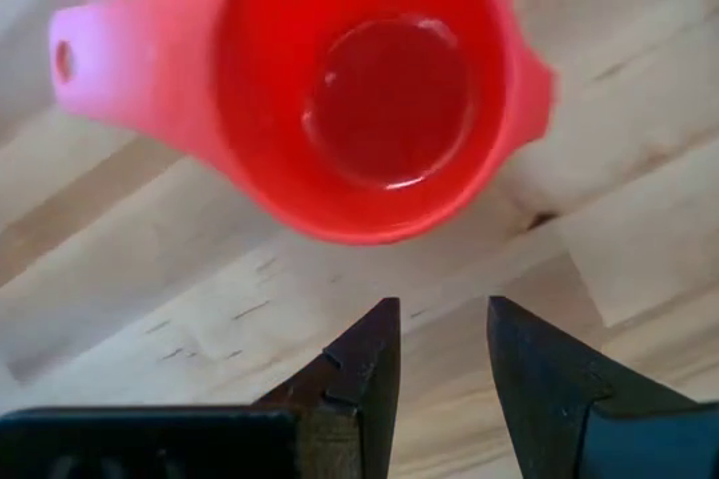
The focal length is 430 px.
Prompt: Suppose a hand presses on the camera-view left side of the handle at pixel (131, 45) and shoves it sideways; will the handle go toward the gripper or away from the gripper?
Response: toward the gripper

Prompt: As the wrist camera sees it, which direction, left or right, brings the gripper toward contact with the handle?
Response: left

